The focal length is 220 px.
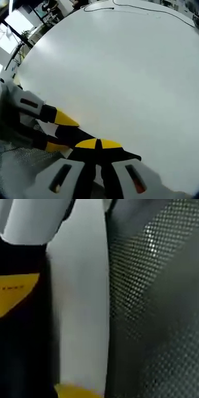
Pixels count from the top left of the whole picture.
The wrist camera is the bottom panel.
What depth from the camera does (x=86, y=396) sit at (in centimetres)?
9.8

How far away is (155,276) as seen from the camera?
0.492 feet

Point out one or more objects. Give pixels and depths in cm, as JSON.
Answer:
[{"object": "remote control", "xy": [16, 372], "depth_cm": 11.0}]

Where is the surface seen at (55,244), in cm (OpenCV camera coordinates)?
(-3.8, -4.7, 18.6)

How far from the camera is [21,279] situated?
3.72 inches

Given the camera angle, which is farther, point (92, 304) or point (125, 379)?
point (92, 304)

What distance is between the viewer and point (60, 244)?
0.187 m

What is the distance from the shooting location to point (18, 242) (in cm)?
7.3

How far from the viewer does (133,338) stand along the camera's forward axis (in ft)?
0.490

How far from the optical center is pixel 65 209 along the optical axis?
7.1cm

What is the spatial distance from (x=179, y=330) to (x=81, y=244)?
116 millimetres

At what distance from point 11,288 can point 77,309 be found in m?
0.068

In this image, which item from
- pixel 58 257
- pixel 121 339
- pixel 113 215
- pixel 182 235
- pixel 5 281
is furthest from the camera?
pixel 113 215

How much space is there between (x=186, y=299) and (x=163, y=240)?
48mm

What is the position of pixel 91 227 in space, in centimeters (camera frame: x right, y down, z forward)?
(-0.6, -7.0, 21.0)

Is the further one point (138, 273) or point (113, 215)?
point (113, 215)

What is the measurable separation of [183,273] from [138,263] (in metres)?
0.045

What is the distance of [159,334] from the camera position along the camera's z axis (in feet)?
0.439
